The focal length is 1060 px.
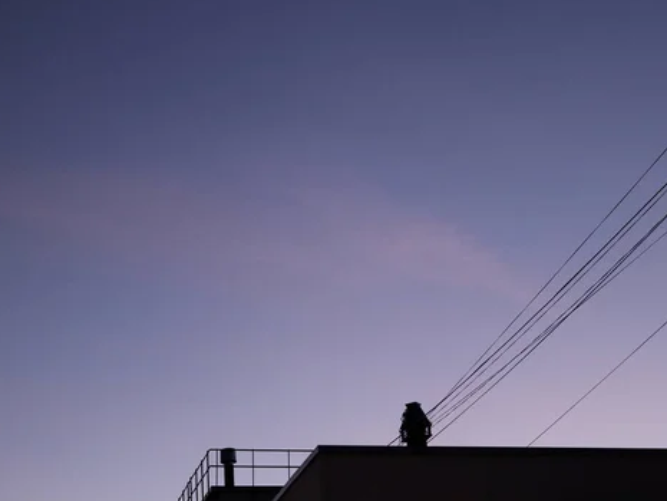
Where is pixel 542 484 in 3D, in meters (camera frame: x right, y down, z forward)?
(3.95, 4.42, 19.98)

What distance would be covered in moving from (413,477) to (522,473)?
2.12 m

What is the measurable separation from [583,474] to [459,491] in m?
2.55

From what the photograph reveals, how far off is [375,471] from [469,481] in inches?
71.4

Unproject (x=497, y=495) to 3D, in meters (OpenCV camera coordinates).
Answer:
(3.04, 4.57, 19.71)

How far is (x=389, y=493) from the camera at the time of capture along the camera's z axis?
1939 centimetres

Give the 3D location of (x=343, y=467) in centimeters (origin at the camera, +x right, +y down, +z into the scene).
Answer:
(18, 395, 1935)

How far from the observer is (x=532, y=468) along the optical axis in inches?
789

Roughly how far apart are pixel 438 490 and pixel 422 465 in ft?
1.73

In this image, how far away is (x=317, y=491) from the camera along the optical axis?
19.5m

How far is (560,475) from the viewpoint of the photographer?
66.0 ft

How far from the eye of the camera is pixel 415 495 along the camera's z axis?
19.5m

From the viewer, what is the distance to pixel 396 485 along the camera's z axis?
19.5 metres

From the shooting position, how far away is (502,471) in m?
19.9

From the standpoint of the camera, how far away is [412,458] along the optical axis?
19630 millimetres

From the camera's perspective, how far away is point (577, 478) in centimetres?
2025

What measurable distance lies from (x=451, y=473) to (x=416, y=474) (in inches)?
26.0
